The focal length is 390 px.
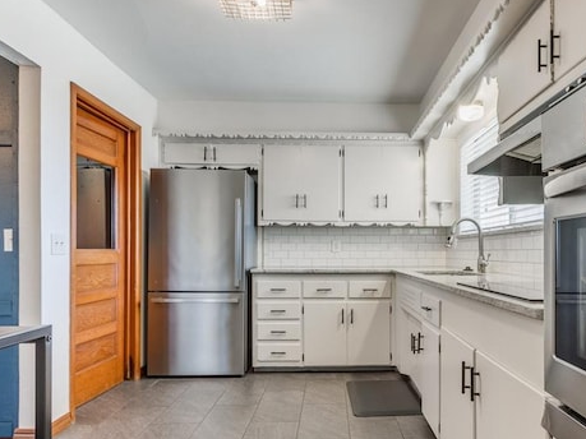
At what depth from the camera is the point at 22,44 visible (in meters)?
2.35

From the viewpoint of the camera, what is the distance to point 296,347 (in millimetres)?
3372

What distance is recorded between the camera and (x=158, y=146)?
3.92 meters

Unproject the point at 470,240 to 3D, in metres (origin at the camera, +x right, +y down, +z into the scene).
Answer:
(1.53, 0.18, 3.20)

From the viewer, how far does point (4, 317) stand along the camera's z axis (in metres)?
2.45

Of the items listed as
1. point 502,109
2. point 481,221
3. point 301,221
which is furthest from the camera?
point 301,221

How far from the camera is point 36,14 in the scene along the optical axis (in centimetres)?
247

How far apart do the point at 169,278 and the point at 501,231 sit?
8.63 feet

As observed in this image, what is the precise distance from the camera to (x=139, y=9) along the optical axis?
2.50 meters

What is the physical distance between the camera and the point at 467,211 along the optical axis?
3.34 metres

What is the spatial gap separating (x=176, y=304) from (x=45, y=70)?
187cm

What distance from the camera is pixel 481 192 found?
119 inches

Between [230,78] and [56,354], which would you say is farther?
[230,78]

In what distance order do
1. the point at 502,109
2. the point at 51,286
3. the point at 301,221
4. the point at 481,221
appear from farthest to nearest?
the point at 301,221 > the point at 481,221 > the point at 51,286 > the point at 502,109

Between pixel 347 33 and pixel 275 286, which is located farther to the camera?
pixel 275 286

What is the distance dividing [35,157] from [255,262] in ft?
6.45

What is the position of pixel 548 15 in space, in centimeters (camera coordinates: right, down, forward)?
(94, -74, 138)

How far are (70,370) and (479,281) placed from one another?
2524mm

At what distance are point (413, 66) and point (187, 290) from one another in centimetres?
257

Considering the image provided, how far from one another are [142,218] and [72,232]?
0.86m

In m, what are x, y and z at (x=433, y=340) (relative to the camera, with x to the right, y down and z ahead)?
(0.76, 0.65, 2.00)

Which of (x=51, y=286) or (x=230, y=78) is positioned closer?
(x=51, y=286)

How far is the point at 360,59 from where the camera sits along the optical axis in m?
2.93
